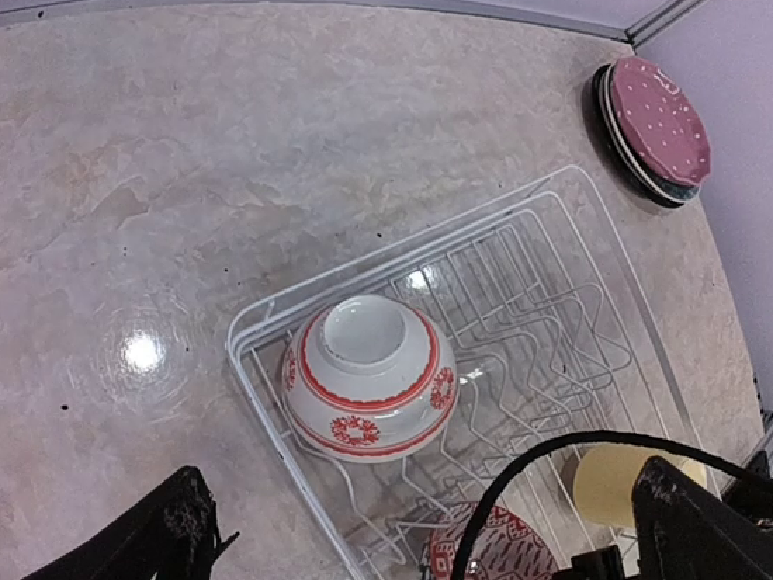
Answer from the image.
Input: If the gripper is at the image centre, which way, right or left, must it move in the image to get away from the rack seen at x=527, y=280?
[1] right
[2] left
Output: [2]
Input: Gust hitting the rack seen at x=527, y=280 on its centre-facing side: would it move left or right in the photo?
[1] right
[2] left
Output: [1]
